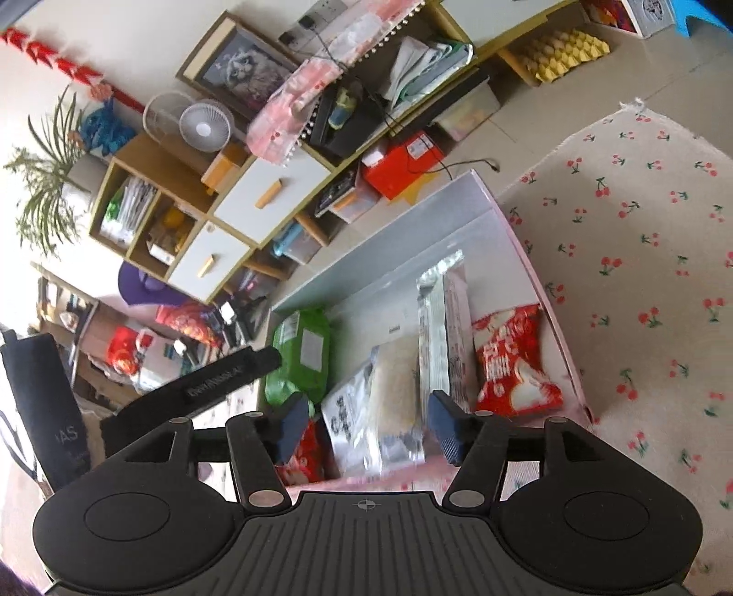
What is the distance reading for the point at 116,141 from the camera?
2.805ft

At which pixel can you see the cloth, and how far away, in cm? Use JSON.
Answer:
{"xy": [642, 252], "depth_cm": 15.7}

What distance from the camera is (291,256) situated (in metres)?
1.197

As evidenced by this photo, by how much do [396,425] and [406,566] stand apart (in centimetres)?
15.9

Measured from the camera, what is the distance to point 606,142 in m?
0.194

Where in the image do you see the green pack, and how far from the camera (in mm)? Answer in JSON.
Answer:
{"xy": [300, 358], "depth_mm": 285}

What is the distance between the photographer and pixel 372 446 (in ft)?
0.676

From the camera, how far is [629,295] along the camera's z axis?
0.157 m

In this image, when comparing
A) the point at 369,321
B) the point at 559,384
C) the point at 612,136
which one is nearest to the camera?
the point at 559,384

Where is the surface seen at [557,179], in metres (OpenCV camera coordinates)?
(0.150, -0.108, 0.226)

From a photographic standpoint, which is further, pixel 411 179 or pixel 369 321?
pixel 411 179

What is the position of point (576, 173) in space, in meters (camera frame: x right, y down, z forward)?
(0.161, -0.110, 0.213)

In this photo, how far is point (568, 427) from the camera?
0.079m

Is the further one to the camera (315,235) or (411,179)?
(315,235)

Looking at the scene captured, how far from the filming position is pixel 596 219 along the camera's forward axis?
0.624ft

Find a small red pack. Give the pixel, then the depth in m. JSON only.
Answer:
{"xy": [305, 459], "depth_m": 0.247}

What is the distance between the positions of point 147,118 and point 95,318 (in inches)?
50.95

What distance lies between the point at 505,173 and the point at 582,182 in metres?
0.590

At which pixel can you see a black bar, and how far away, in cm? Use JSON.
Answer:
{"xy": [229, 372], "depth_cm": 17.3}

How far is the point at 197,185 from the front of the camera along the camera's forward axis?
3.257ft

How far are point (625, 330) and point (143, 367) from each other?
1897 mm
